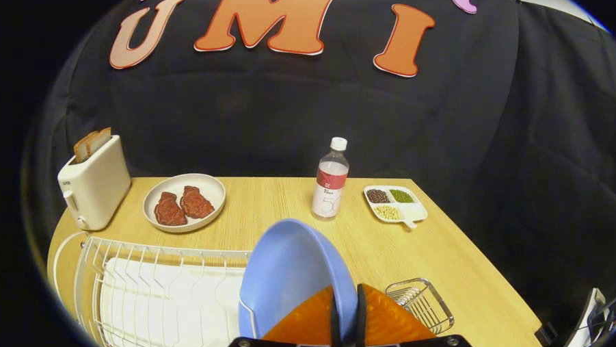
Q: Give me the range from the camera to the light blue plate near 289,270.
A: ~7.7 in
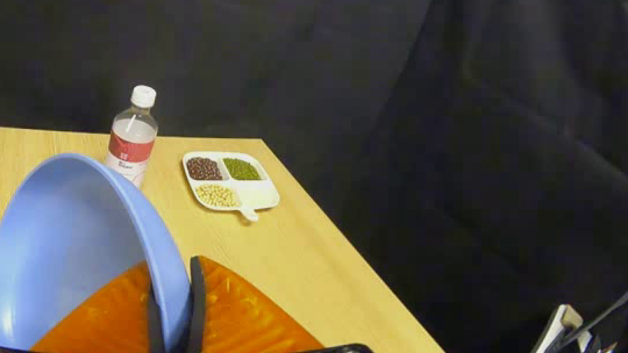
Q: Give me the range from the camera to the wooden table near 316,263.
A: ~20.5 in
